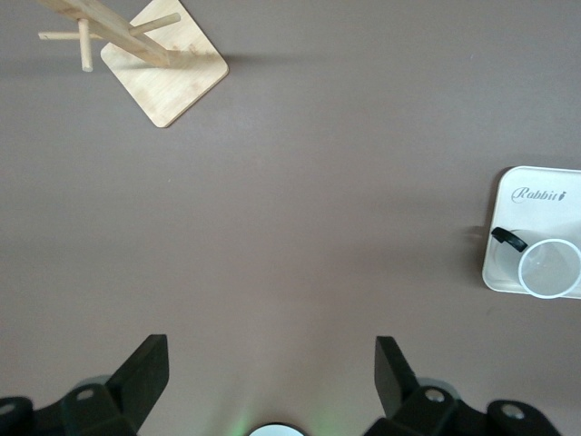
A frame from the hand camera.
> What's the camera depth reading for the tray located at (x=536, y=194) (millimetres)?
591 mm.
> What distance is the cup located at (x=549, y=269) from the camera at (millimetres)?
576 mm.
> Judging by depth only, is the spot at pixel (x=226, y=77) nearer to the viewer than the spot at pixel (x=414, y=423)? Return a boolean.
False
